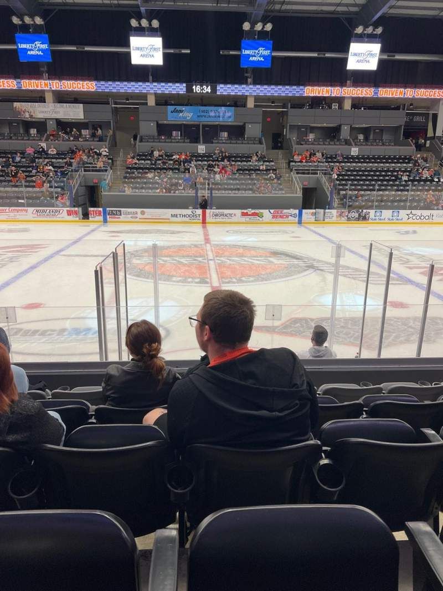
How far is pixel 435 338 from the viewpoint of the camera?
14.5 feet

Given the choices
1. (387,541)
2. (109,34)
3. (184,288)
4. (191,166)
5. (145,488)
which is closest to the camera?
(387,541)

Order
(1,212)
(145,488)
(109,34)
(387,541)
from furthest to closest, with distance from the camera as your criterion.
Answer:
1. (109,34)
2. (1,212)
3. (145,488)
4. (387,541)

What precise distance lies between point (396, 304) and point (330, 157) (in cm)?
2615

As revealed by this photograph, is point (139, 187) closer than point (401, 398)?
No

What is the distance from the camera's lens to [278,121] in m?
33.5

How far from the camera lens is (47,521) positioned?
104 cm

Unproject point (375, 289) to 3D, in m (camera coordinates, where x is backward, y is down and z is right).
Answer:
(-5.95, -0.08, 2.22)

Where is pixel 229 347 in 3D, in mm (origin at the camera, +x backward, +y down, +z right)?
(-1686, 211, 33)

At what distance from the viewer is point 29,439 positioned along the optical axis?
5.21 ft

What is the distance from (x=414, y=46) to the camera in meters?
29.8

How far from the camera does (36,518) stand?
1.04m

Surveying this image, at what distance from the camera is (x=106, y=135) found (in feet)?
99.8

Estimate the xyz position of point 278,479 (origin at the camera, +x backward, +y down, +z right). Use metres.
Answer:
(-1.48, 0.66, 0.20)

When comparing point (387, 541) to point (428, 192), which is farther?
point (428, 192)

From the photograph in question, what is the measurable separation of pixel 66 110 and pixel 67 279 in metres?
24.4

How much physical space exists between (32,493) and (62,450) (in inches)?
9.1

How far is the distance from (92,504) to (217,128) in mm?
32654

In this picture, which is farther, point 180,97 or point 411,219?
point 180,97

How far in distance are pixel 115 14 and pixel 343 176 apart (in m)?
19.3

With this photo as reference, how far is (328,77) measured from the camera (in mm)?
30594

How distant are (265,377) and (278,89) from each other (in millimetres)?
30941

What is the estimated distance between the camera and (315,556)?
1052 mm
